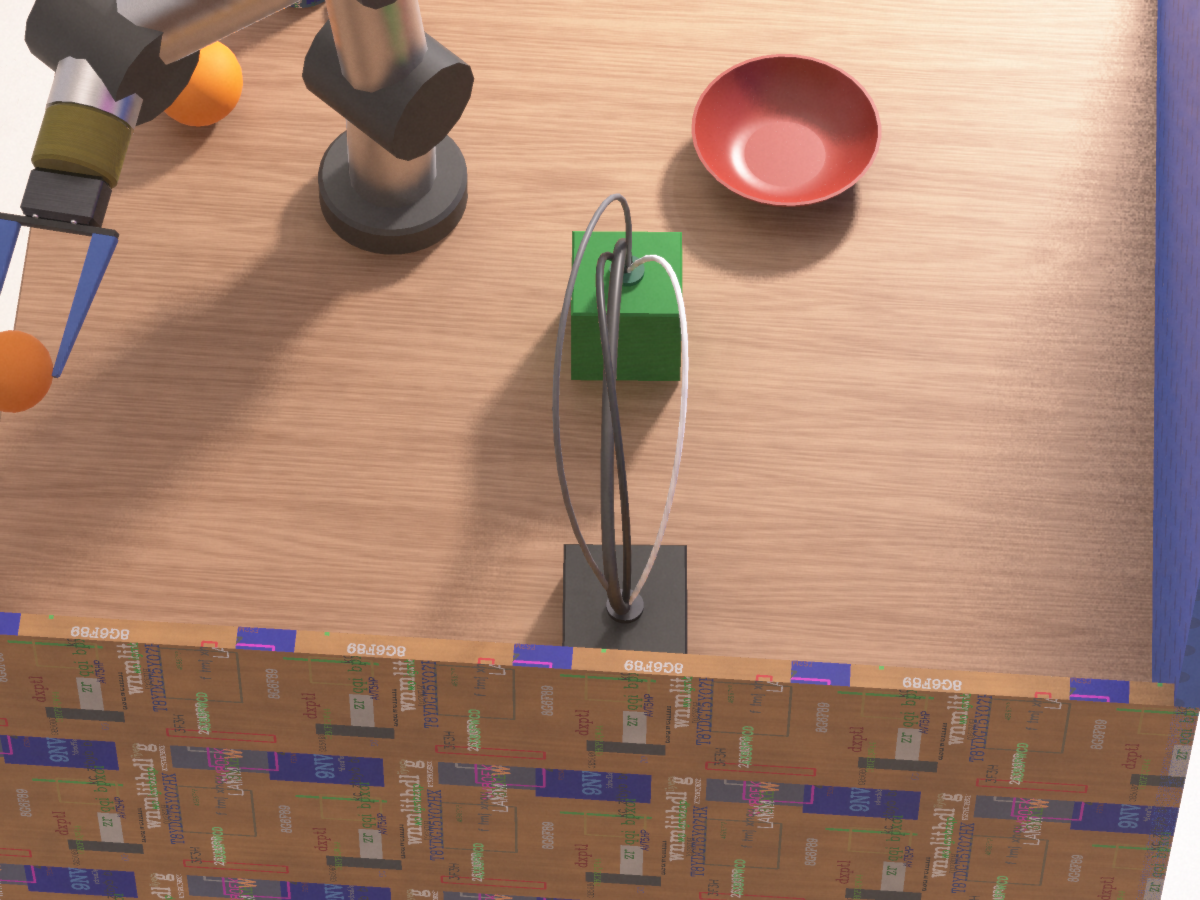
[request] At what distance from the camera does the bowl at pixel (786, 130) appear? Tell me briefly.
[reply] Maybe 436 centimeters.
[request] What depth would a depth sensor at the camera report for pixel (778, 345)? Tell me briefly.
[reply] Roughly 424 centimeters.
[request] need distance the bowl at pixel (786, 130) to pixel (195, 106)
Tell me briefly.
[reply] Around 51 centimeters, point to point.
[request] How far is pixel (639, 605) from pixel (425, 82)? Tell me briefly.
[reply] I get 47 centimeters.
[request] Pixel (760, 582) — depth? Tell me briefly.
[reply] Maybe 410 centimeters.
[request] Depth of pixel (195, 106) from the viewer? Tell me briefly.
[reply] That's 431 centimeters.
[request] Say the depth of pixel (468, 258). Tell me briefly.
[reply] I'd estimate 428 centimeters.
